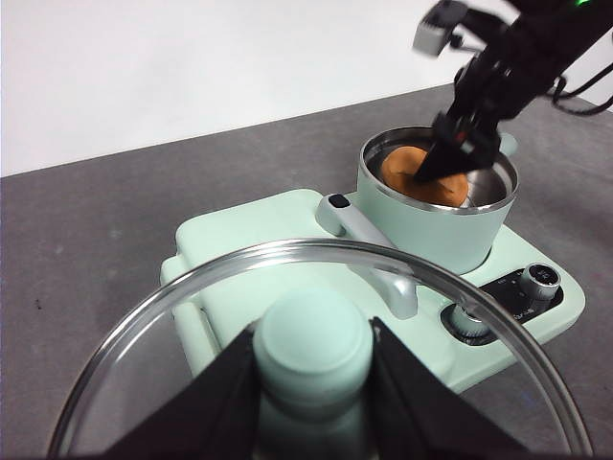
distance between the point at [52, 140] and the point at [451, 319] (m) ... 0.596
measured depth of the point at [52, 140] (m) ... 0.633
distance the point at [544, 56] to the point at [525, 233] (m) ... 0.309
